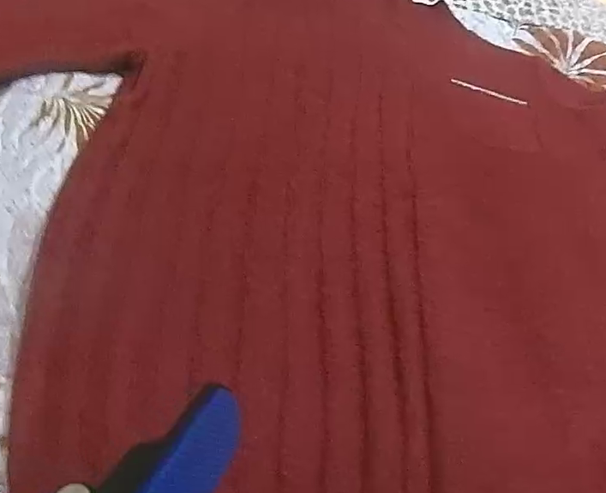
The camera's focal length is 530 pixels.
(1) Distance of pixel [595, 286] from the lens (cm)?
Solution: Approximately 35.9 centimetres
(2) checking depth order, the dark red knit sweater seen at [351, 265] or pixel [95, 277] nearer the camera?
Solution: Pixel [95, 277]
